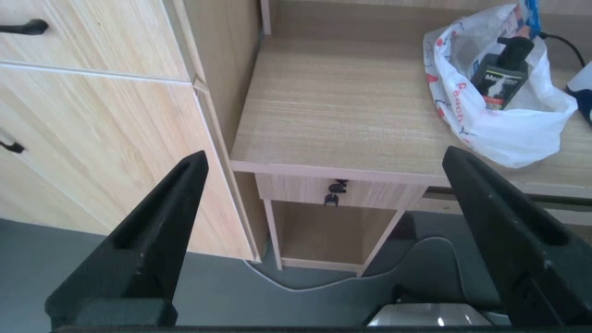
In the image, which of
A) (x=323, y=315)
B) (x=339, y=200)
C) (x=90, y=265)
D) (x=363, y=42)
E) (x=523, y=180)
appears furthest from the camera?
(x=323, y=315)

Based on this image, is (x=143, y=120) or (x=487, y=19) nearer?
(x=143, y=120)

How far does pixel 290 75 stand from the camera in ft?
1.852

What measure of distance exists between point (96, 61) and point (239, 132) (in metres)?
0.207

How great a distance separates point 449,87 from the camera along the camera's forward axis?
0.471 meters

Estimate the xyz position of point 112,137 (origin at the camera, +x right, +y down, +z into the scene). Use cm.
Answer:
(-31.2, -6.1, 51.4)

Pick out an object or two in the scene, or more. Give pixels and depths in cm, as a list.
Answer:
- small black latch (334, 190): 49.5 cm

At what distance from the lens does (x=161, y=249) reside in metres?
0.089

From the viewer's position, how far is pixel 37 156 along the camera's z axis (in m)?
0.611

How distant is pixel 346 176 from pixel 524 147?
24.9 centimetres

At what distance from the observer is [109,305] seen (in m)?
0.067

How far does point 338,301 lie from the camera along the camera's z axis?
3.330 feet

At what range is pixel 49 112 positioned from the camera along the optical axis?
1.579 ft

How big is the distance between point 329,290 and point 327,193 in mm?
625

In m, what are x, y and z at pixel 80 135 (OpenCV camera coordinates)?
(-0.372, -0.066, 0.523)

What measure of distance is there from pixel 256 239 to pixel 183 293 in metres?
0.357

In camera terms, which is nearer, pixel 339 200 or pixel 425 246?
pixel 339 200

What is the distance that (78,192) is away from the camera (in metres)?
0.727
